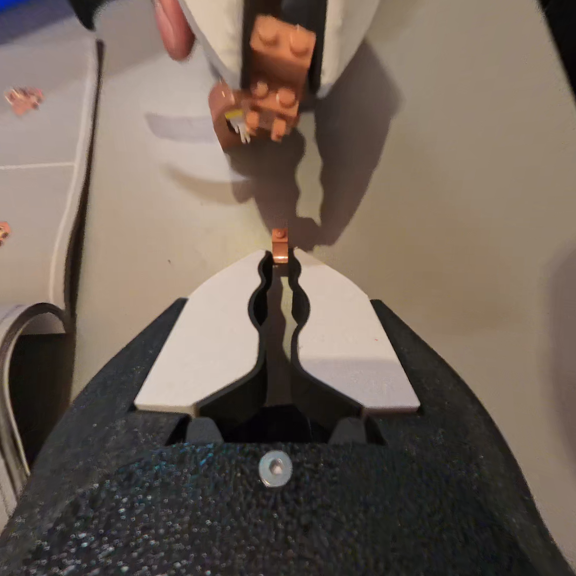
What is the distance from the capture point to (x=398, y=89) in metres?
0.173

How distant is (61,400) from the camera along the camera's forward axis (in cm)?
14.6

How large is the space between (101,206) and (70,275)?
0.044 meters

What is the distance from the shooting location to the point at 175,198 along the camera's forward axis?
0.536ft

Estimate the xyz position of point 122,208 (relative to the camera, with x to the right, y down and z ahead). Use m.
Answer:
(-0.099, -0.048, 0.163)

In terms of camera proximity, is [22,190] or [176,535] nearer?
[176,535]

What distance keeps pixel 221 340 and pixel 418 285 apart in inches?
4.58

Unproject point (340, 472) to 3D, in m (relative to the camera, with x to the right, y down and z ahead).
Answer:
(0.009, 0.032, 0.050)

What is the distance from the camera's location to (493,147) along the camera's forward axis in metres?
0.165

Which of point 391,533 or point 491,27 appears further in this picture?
point 491,27

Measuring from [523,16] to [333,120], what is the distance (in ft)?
0.473

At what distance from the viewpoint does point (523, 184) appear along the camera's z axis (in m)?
0.161

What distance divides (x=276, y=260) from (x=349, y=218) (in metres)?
0.054

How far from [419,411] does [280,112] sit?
0.084 meters

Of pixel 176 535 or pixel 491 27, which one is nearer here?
pixel 176 535

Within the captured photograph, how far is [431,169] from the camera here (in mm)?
164

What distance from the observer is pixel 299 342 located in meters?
0.080

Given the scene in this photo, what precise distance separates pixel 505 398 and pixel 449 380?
0.103 metres

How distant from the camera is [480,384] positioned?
0.474ft

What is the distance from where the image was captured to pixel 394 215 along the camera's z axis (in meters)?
0.160

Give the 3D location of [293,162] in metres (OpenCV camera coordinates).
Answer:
(0.003, -0.076, 0.166)
